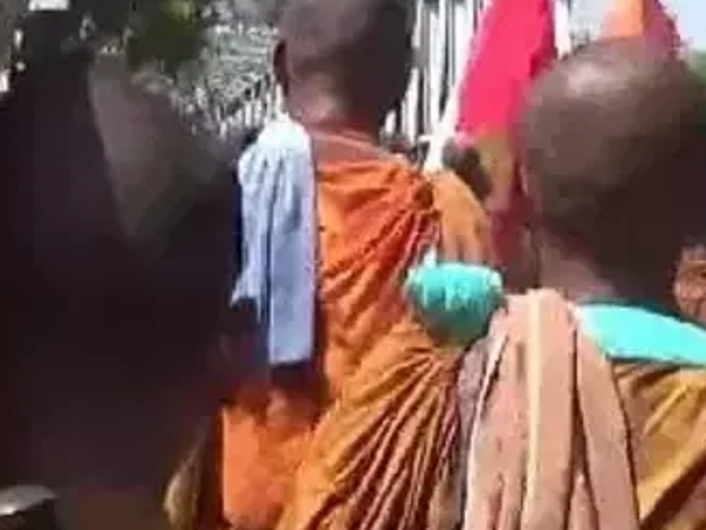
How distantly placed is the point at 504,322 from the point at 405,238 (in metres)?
1.24

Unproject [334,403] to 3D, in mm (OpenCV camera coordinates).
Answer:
(-24, 181, 4701)

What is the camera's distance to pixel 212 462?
4411 mm

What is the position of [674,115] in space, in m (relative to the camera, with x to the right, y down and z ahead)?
(0.39, -0.18, 4.33)

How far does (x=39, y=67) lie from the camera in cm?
230

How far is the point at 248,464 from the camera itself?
5047mm

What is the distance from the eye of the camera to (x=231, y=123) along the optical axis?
2923 mm

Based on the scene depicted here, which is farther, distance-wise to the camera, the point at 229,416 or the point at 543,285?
the point at 229,416

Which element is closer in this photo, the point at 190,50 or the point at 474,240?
the point at 474,240

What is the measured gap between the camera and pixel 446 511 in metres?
4.22

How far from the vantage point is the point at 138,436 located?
234cm

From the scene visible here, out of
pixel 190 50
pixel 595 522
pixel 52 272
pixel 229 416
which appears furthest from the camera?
pixel 190 50

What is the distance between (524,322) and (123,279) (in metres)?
1.88

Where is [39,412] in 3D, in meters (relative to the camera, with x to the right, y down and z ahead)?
(-0.20, 0.09, 2.32)

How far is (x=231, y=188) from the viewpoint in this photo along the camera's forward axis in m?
2.37

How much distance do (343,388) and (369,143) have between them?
919 mm

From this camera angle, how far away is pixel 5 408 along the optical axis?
91.2 inches

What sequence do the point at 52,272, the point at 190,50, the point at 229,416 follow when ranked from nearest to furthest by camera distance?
the point at 52,272 → the point at 229,416 → the point at 190,50

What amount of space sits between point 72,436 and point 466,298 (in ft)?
6.28

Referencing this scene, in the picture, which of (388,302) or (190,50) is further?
(190,50)

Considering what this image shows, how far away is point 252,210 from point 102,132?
118 inches

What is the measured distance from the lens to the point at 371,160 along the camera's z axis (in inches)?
216

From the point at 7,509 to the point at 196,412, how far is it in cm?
26
